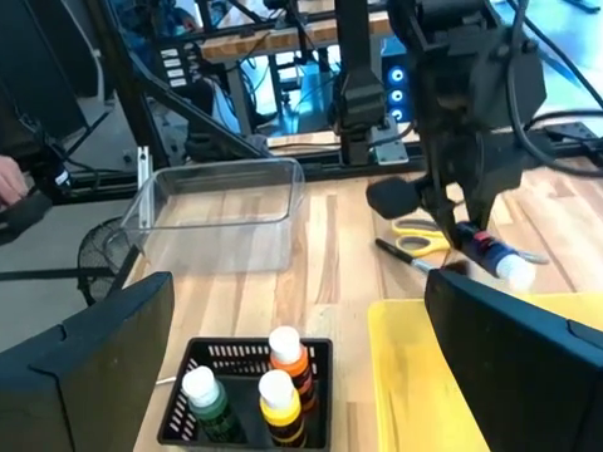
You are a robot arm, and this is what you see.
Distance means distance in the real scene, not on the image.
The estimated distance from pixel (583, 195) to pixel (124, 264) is six hundred ninety-five millimetres.
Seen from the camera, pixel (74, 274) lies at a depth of one thousand eight hundred eighty-four millimetres.
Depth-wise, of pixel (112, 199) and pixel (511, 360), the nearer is pixel (511, 360).
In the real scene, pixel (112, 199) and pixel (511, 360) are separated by eight hundred twenty-nine millimetres, point to point.
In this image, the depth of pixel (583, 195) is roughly six hundred eighteen millimetres.
